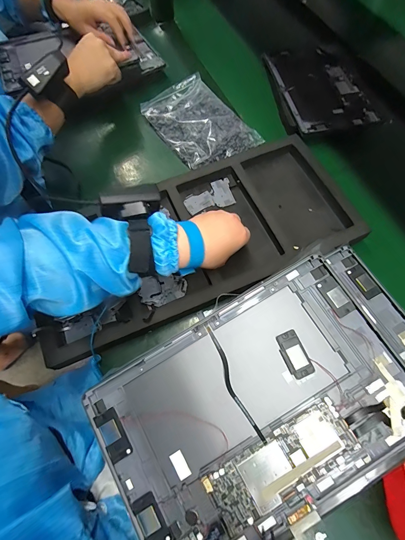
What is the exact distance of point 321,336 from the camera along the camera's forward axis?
0.866ft

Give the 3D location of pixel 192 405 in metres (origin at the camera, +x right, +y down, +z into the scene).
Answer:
(-0.009, 0.119, 0.259)

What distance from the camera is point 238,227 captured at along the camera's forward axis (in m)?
0.370

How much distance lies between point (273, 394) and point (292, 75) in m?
0.611

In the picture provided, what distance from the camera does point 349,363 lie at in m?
0.255

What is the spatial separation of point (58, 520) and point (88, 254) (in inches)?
8.53

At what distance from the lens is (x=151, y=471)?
245 mm

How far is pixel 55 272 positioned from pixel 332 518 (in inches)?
15.87

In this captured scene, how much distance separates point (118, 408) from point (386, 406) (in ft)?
0.748

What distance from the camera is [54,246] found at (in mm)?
292

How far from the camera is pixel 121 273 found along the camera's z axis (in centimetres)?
30.2

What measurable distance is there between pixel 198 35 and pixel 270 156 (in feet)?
1.466

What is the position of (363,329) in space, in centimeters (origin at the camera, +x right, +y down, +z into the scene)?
(14.4, 5.3, 26.1)

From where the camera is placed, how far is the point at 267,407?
0.251 m

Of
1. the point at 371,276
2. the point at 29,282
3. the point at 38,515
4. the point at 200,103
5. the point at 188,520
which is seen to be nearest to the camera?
the point at 38,515

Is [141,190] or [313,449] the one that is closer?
[313,449]

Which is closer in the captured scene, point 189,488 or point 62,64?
point 189,488

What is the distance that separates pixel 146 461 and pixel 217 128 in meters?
0.508

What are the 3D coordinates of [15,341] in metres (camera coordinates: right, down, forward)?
(-0.647, 0.247, 1.015)

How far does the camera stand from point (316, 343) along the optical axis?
26.3 centimetres

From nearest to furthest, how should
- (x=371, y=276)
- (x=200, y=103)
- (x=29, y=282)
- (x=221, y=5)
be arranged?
1. (x=29, y=282)
2. (x=371, y=276)
3. (x=200, y=103)
4. (x=221, y=5)

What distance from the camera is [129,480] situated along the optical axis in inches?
9.58
